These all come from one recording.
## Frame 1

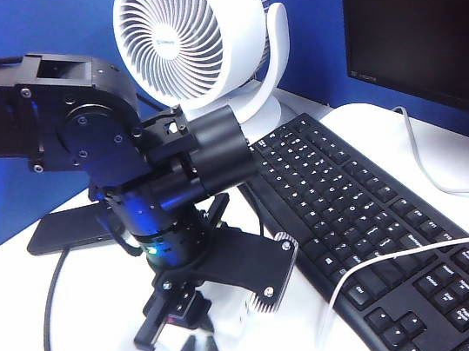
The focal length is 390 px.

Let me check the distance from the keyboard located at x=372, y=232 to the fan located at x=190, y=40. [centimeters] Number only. 33.1
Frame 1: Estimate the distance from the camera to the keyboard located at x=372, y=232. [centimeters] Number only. 41.8
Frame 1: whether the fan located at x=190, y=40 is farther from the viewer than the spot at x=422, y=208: Yes.
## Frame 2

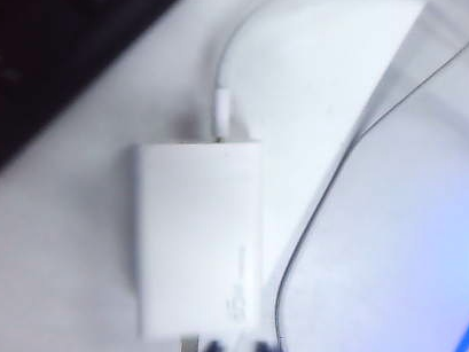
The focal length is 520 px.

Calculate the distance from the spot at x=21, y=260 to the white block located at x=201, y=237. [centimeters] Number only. 6.8
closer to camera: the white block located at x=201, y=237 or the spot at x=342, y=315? white block located at x=201, y=237
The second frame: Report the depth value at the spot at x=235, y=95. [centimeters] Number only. 19.7
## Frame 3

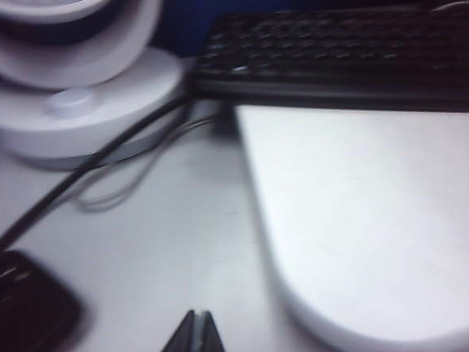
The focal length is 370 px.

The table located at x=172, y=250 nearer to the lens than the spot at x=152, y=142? Yes.
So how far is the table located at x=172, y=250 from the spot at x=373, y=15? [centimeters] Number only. 29.1
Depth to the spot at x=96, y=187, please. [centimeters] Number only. 32.0
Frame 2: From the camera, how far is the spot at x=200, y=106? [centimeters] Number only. 19.6
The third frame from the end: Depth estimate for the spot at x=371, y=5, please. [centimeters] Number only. 37.8
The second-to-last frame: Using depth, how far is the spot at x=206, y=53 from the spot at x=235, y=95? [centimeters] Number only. 1.9
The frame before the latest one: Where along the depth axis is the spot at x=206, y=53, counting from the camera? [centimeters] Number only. 19.2
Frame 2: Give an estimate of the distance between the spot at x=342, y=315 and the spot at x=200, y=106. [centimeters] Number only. 14.8
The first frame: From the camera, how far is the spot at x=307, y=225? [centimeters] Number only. 45.5
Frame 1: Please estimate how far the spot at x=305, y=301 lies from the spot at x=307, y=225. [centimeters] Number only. 8.6
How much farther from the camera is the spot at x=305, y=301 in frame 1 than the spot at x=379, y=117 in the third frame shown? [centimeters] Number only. 13.9
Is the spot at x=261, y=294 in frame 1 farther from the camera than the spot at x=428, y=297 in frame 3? Yes.
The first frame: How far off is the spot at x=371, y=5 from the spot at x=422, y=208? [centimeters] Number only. 21.1
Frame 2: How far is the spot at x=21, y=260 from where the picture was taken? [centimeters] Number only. 19.9
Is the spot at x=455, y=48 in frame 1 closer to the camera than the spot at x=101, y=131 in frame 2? No.
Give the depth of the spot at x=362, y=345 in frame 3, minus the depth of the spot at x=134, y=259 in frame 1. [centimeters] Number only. -36.2
